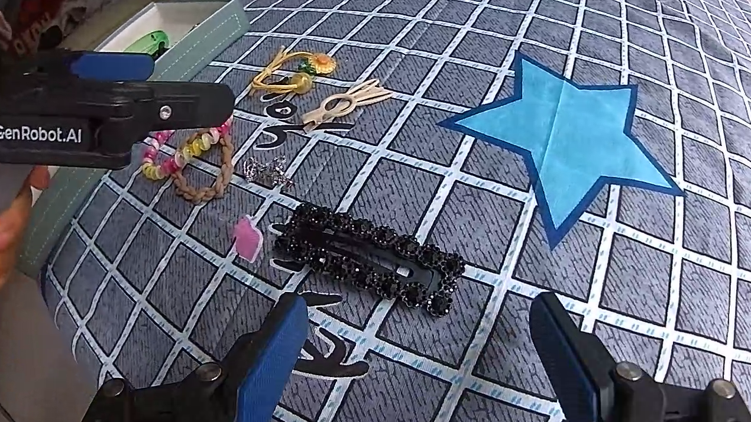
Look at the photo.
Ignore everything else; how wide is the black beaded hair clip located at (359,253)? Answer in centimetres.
~2.7 cm

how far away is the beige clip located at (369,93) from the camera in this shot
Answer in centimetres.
~20.6 cm

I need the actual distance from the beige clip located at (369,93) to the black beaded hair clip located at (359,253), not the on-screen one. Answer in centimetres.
~10.3 cm

